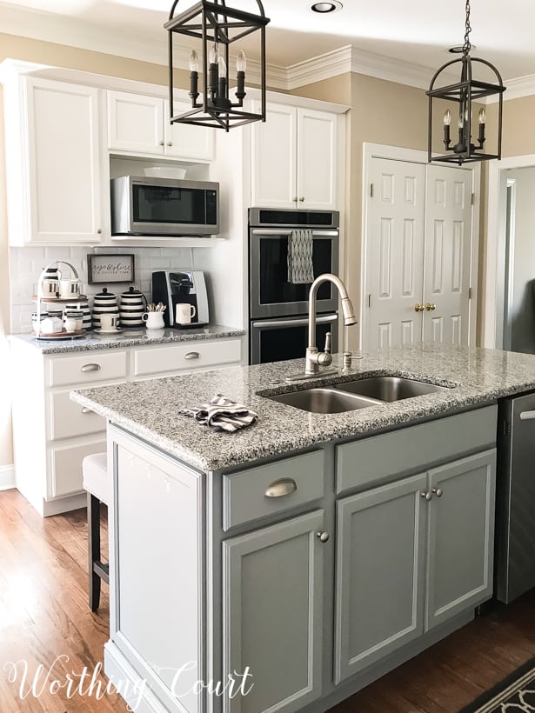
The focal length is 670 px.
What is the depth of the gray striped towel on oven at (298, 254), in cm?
432.0
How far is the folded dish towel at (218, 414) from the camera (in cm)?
192.3
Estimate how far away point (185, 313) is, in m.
4.230
